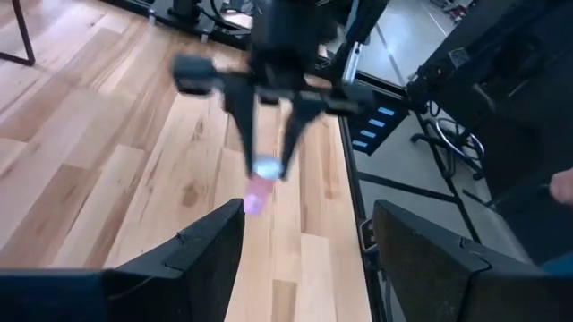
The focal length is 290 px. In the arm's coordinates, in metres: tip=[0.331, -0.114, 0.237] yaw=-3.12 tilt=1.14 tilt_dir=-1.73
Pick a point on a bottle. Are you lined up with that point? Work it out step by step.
Bottle: pixel (257, 194)
Going straight down, the gripper lands: below the picture
Gap right in the picture ≈ 0.014 m
Gap up in the picture ≈ 0.121 m
Picture right, in the arm's axes = (cos(yaw), sin(yaw)) = (cos(-3.12), sin(-3.12)) = (-1.000, -0.022)
Picture up, in the arm's axes = (-sin(yaw), cos(yaw)) = (0.022, -1.000)
Move = gap right × picture right + gap up × picture up = 0.014 × (-1.000, -0.022) + 0.121 × (0.022, -1.000) = (-0.011, -0.121) m
Goal = tip + move = (0.331, -0.114) + (-0.011, -0.121) = (0.320, -0.235) m
Distance to move = √((-0.011)² + (-0.121)²) = 0.121 m
Lined up (within 0.02 m)? 0.121 ≥ 0.02, so no
